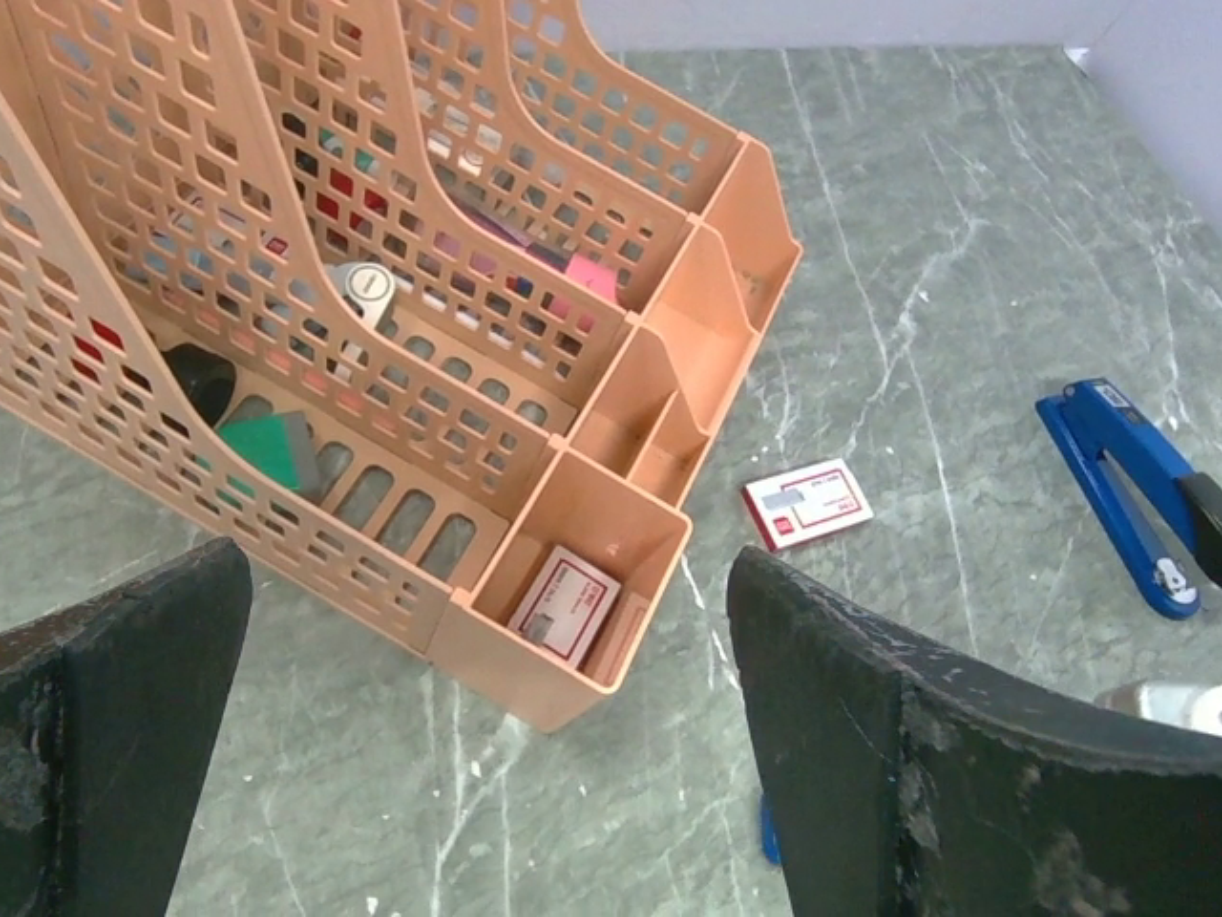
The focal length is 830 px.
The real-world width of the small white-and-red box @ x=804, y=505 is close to 3.8 centimeters.
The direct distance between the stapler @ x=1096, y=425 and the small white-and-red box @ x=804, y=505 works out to 21.6 centimeters.
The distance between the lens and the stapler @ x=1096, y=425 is 50.8 centimeters.
